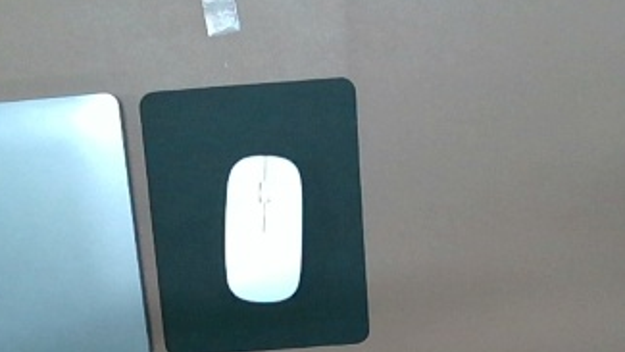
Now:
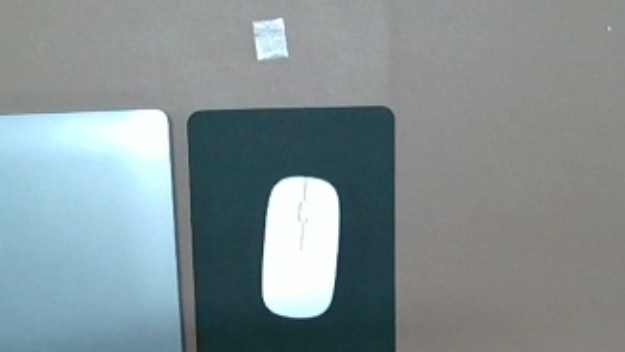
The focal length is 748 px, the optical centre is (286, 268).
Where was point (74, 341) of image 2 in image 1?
[36, 337]
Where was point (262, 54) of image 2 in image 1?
[213, 30]
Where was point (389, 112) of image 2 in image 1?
[349, 83]
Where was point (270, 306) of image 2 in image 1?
[236, 292]
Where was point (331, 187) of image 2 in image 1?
[292, 165]
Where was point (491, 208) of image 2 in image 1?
[461, 179]
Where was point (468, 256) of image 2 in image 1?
[439, 230]
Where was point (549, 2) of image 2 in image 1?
out of view
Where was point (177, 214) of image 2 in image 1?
[135, 201]
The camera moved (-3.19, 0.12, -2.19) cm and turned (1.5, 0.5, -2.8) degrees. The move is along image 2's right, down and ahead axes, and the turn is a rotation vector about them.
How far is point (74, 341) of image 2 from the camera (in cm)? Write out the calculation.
Same point in image 1: (36, 337)
Lens distortion: small
With the camera's turn undone = (36, 337) rotated by (-1.5, -0.5, 2.8) degrees = (25, 344)
Shift in x = 25 − 74 = -49 px
Pixels from centre = 25 − 286 = -261 px
Depth = (focal length × move right − pixels from centre × move ahead) / shift = (748 × (-3.19) − (-261) × (-2.19)) / (-49) = (-2386.12 − 571.59) / (-49) = -2957.71 / (-49) = 60.4 cm
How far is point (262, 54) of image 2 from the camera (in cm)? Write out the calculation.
Same point in image 1: (213, 30)
Lens distortion: small
With the camera's turn undone = (213, 30) rotated by (-1.5, -0.5, 2.8) degrees = (218, 48)
Shift in x = 218 − 262 = -44 px
Pixels from centre = 218 − 286 = -68 px
Depth = (focal length × move right − pixels from centre × move ahead) / shift = (748 × (-3.19) − (-68) × (-2.19)) / (-44) = (-2386.12 − 148.92) / (-44) = -2535.04 / (-44) = 57.6 cm
